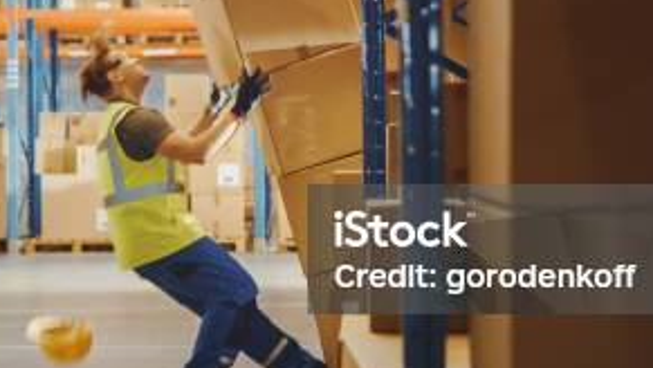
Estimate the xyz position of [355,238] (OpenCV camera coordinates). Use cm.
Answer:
(9, 18, 465)

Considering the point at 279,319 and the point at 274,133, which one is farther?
the point at 279,319

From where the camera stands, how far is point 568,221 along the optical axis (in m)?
2.59

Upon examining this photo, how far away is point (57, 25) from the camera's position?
15.0 m

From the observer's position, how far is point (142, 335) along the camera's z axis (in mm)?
8177

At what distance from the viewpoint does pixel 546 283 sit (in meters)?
2.59

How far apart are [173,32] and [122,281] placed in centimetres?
513

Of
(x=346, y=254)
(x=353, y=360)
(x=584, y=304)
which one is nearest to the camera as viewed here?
(x=584, y=304)

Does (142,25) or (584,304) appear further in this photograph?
(142,25)

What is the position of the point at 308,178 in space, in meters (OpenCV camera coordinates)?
(-0.07, -0.02, 5.50)

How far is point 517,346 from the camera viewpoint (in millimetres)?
2536

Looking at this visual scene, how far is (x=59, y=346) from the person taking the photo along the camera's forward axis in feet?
21.1

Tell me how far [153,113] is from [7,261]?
312 inches

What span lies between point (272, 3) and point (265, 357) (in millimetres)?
1526

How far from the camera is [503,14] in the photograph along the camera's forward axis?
2570 mm

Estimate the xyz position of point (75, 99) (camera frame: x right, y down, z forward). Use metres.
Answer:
(-3.56, -1.19, 20.15)

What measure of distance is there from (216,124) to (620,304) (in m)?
2.94

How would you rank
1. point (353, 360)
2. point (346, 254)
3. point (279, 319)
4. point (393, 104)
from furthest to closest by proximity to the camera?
1. point (279, 319)
2. point (393, 104)
3. point (346, 254)
4. point (353, 360)

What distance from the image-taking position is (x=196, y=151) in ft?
17.9

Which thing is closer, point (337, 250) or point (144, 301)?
point (337, 250)

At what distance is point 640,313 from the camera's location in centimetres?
253

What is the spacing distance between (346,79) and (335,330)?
103 cm

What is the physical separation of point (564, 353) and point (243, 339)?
3511 millimetres
